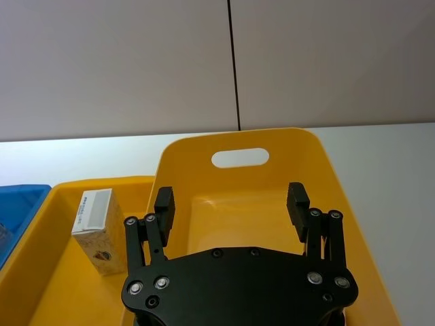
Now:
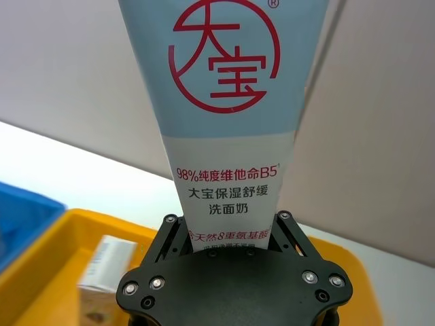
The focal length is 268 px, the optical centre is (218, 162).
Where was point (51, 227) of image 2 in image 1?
[43, 204]
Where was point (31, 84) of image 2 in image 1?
out of view
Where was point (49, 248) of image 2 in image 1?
[48, 221]
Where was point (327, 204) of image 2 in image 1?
[289, 105]
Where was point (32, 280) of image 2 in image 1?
[46, 250]
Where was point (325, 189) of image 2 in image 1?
[281, 92]
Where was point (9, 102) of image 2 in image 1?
out of view
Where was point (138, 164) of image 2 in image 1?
[111, 133]
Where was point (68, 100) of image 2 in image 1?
[19, 97]
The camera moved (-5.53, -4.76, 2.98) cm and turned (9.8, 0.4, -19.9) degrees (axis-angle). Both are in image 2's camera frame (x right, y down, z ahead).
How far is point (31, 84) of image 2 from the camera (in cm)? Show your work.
In image 1: out of view, so can't triangulate
Estimated depth ≈ 54.9 cm
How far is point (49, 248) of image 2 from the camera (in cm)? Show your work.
In image 1: (48, 221)
Lens distortion: small
With the camera's turn undone = (48, 221) rotated by (-9.8, -0.4, 19.9) degrees = (21, 205)
Disparity in y = 205 - 248 = -43 px
Pixels from centre = 205 - 162 = 43 px
Depth = (focal length · move down - pixels from centre · move ahead) / disparity = (268 · (-4.76) - 43 · 2.98) / (-43) = (-1275.68 - 128.14) / (-43) = -1403.82 / (-43) = 32.6 cm
